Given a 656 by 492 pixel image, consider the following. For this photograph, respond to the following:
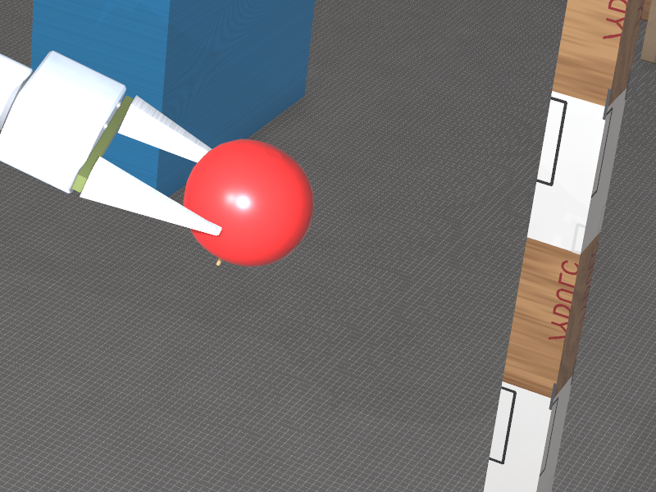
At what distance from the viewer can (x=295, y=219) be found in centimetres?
123.1

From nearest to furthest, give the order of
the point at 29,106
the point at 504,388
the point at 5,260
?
the point at 29,106, the point at 504,388, the point at 5,260

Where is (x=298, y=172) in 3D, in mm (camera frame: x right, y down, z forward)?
(-17, -43, 1241)

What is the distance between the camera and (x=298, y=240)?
1.245m

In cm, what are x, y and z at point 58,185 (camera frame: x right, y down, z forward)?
(-15.5, -3.5, 122.2)

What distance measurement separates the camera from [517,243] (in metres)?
3.235

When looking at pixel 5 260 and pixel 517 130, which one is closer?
pixel 5 260

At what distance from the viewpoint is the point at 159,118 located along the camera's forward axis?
1290 mm

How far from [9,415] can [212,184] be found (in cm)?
152.7

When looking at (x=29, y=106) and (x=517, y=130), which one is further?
(x=517, y=130)

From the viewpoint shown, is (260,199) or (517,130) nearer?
(260,199)

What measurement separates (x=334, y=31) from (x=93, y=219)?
0.873 m

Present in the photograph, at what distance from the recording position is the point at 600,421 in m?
2.823

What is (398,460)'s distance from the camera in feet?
8.842

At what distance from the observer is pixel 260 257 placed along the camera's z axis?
1235 mm

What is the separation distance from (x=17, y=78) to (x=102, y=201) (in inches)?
3.61

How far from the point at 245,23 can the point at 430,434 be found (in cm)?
84.6

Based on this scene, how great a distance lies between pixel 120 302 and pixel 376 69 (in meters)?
0.954

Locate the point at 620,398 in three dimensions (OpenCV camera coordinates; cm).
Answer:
(39.6, 20.7, 287.8)

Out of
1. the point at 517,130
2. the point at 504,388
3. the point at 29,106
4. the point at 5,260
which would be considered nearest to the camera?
the point at 29,106

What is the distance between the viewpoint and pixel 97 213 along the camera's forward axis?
3180mm

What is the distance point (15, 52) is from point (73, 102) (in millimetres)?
2475

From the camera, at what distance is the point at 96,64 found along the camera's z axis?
10.328 feet
